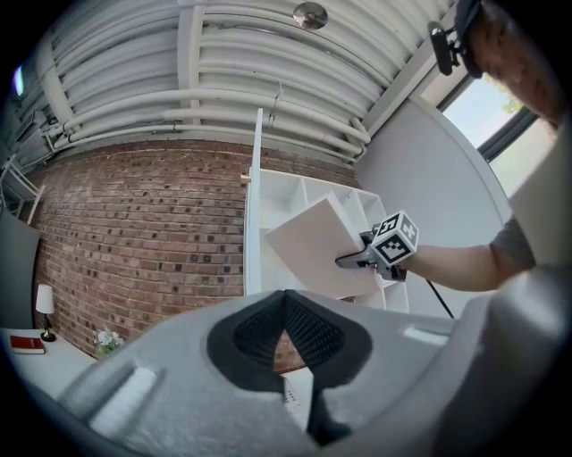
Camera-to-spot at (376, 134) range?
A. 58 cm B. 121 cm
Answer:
B
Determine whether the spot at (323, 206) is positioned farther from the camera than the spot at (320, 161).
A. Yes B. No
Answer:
B
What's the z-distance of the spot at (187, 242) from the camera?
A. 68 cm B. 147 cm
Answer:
A
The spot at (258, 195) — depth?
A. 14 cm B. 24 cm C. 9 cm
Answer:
B
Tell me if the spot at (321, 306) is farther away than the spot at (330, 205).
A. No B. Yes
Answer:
A
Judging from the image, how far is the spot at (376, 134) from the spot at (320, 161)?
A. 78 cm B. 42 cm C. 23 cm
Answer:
A
